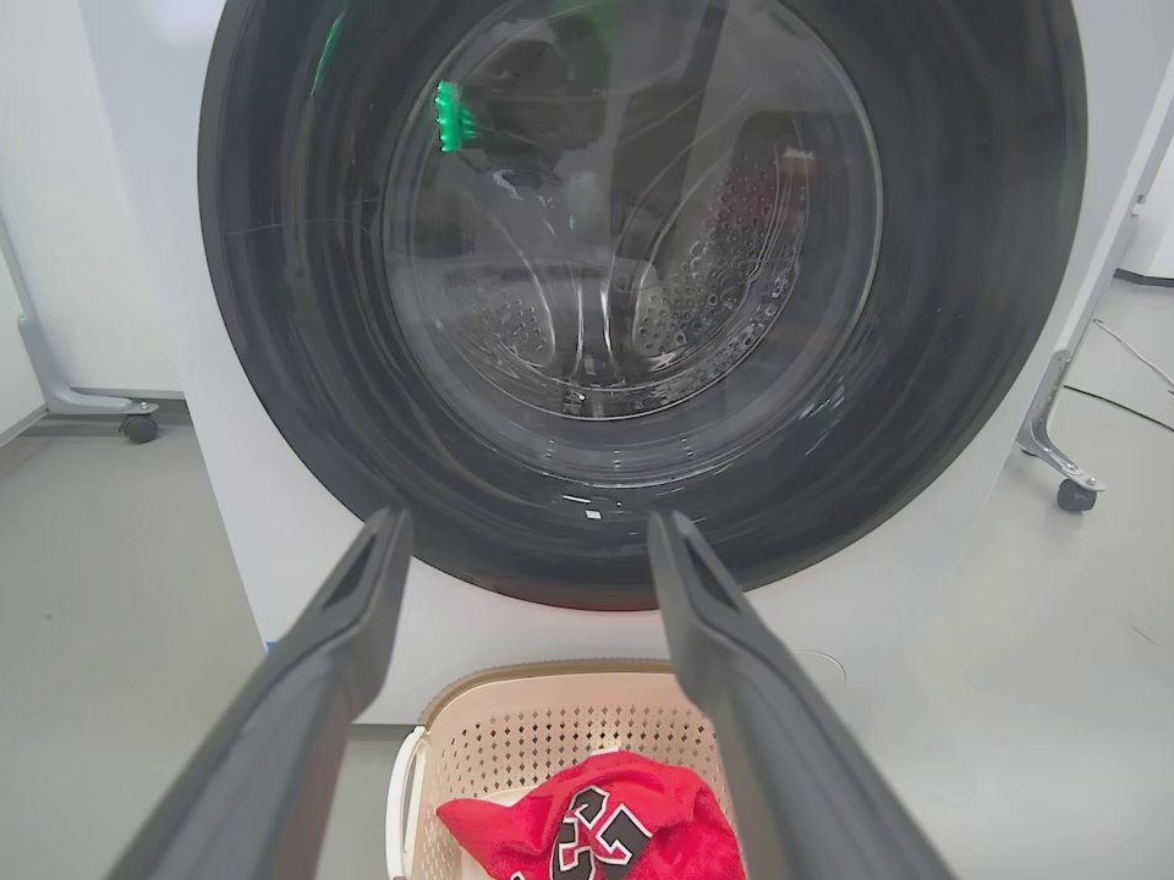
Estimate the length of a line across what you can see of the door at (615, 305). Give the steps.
Physical size ≈ 46.9 cm
Edges: (219, 305), (1049, 305)
Apparent size = 1049 − 219 = 830 px
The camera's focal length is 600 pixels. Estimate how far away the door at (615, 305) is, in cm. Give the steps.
Distance from the camera = focal length × physical size ÷ apparent size = 600 × 46.9 ÷ 830 = 33.9 cm
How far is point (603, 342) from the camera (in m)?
0.423
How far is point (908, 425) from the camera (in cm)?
36.7
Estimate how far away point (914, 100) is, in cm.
29.2
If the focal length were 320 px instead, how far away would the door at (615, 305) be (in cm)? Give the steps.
Distance from the camera = focal length × physical size ÷ apparent size = 320 × 46.9 ÷ 830 = 18.1 cm
